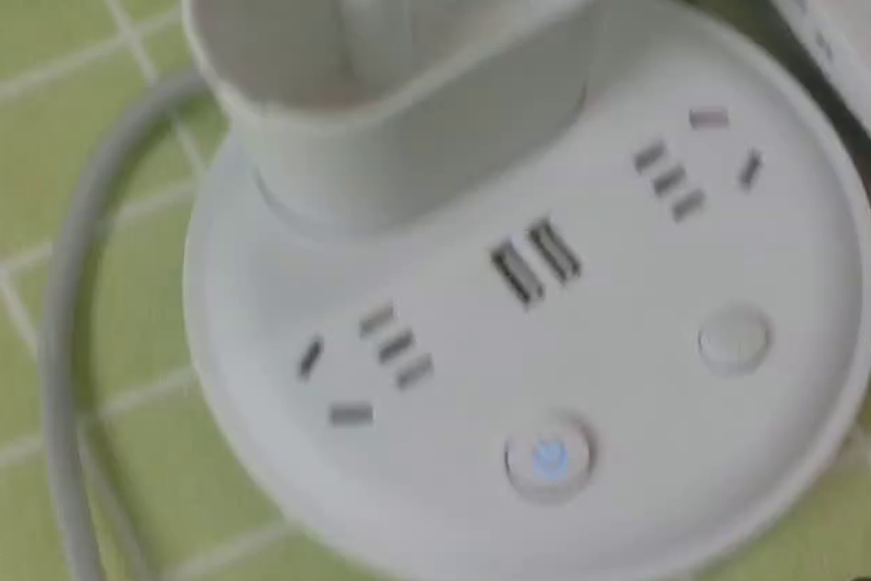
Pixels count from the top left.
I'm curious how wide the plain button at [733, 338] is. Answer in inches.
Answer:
0.5 in.
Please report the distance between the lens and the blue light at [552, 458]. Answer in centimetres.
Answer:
22.6 cm.
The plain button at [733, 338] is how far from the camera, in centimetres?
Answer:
23.3 cm.
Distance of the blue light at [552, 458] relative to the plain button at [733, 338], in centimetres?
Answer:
4.1 cm.
